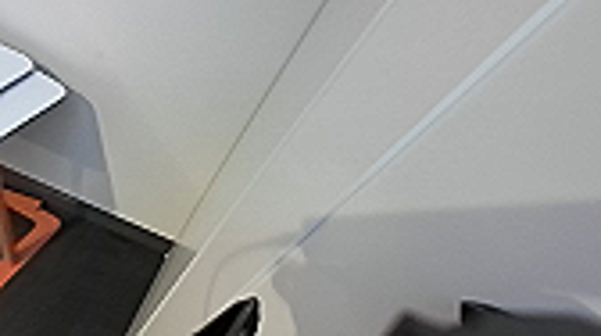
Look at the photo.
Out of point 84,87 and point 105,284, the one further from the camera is point 105,284.
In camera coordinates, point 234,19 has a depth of 29.4 inches.
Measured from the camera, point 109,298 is 43.6 inches away.
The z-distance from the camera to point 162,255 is 50.8 inches.
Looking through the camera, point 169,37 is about 30.8 inches away.
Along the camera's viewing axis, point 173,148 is 39.4 inches out.
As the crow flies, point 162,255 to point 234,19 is 37.8 inches.
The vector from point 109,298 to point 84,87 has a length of 27.9 inches.
